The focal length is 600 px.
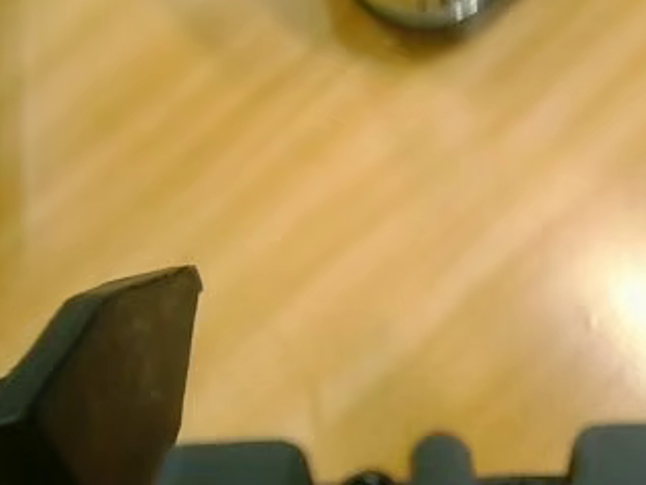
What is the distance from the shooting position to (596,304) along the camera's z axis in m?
0.21

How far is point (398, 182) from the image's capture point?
9.10 inches

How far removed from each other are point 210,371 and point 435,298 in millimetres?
85

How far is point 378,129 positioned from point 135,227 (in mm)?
97

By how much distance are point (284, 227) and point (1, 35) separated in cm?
13.6

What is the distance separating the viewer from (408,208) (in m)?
0.23

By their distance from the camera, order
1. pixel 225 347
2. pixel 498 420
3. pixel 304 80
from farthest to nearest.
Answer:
pixel 304 80 > pixel 225 347 > pixel 498 420

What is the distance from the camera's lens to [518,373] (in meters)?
0.21

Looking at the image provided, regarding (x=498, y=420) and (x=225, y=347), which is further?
(x=225, y=347)

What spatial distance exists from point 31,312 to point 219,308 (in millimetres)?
67

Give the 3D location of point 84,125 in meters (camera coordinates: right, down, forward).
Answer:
(-0.088, -0.043, 0.254)

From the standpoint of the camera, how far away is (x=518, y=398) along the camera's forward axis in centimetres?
20.5

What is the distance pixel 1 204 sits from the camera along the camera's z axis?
9.86 inches

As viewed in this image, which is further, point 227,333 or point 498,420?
point 227,333

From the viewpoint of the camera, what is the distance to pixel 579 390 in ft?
0.66

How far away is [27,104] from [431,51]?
15.6 centimetres

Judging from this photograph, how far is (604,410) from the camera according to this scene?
199 mm

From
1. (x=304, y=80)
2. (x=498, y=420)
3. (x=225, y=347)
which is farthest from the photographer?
(x=304, y=80)

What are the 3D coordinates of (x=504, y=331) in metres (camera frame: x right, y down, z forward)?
(0.065, 0.032, 0.211)

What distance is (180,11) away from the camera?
0.855 ft

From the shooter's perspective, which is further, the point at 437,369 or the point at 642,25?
the point at 642,25

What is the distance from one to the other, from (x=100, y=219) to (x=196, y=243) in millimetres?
37

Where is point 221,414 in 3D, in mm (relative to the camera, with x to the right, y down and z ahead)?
(-36, 61, 219)
